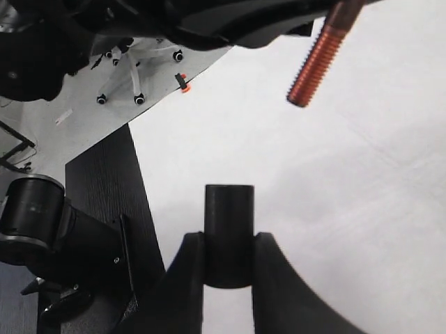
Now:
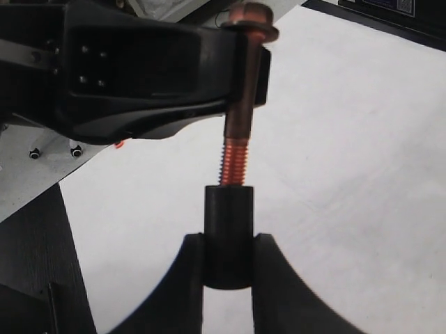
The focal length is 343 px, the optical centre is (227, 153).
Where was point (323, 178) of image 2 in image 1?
[406, 133]
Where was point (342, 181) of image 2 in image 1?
[430, 137]
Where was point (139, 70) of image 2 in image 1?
moved
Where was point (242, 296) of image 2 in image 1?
[307, 245]
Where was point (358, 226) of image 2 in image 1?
[445, 186]
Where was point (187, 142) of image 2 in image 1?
[254, 90]
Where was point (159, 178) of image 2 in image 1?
[225, 124]
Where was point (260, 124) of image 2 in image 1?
[336, 72]
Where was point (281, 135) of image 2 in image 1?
[359, 84]
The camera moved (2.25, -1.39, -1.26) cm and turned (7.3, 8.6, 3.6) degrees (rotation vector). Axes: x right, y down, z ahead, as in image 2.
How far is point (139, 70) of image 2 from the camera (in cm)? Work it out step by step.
Same point in image 1: it moved, so can't triangulate
Depth ≈ 11.6 cm
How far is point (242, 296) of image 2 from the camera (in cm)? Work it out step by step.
Same point in image 1: (307, 245)
Lens distortion: small
Corrected for the turn = (307, 245) rotated by (-7.3, -8.6, -3.6) degrees = (263, 287)
Disparity in x = 263 - 242 = 21 px
Pixels from centre = 263 - 227 = 36 px
Depth = (focal length * move right - pixels from centre * move ahead) / disparity = (343 * 2.25 - 36 * (-1.26)) / 21 = (771.75 - (-45.36)) / 21 = 817.11 / 21 = 38.9 cm
